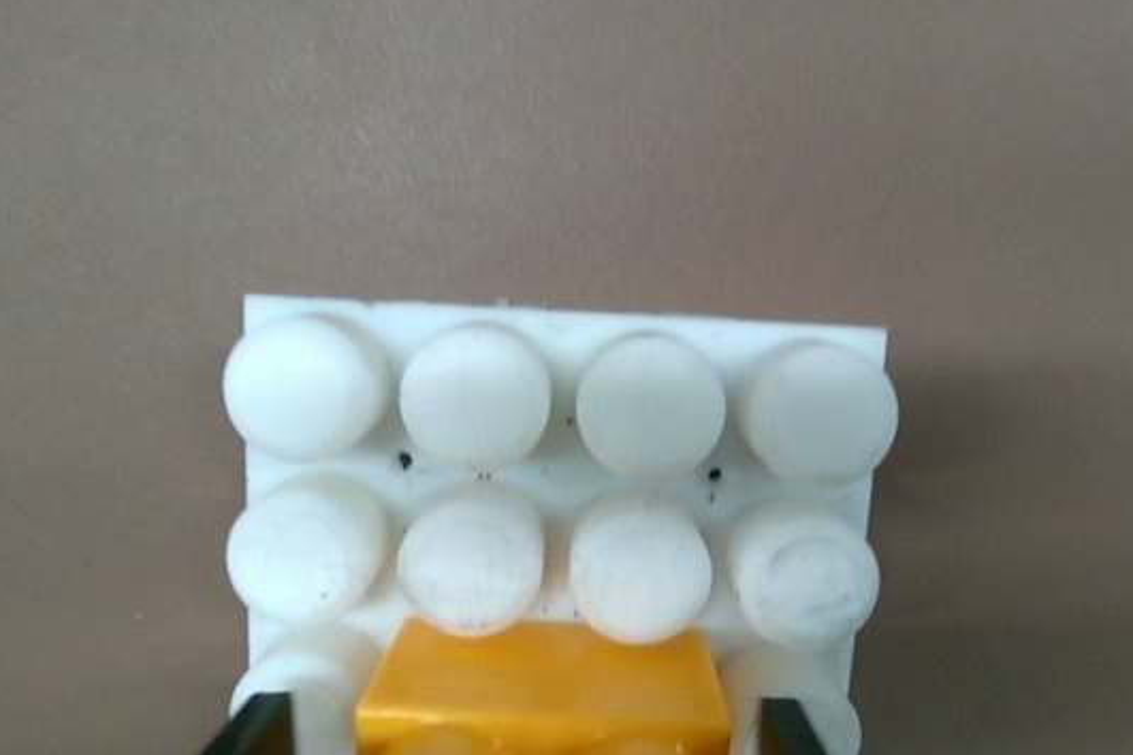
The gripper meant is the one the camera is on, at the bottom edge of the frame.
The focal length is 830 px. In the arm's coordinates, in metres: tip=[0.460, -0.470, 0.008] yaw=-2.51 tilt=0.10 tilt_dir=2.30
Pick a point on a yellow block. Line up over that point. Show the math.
Yellow block: at (547, 749)
Where the gripper would land: (528, 718)
Offset right in the picture ≈ 0.005 m
Offset up in the picture ≈ 0.009 m (measured in the arm's xy plane; from this camera angle, the point appears below the landing spot)
Picture right, in the arm's axes = (cos(yaw), sin(yaw)) = (cos(-2.51), sin(-2.51)) = (-0.807, -0.590)
Picture up, in the arm's axes = (-sin(yaw), cos(yaw)) = (0.590, -0.807)
Move = offset right · picture right + offset up · picture up = 0.005 · (-0.807, -0.590) + 0.009 · (0.590, -0.807) = (0.001, -0.010) m
Goal = tip + move = (0.460, -0.470) + (0.001, -0.010) = (0.461, -0.480) m
Length of the move = √(0.001² + (-0.010)²) = 0.010 m
Lined up before moving (within 0.02 m)? 0.010 < 0.02, so yes
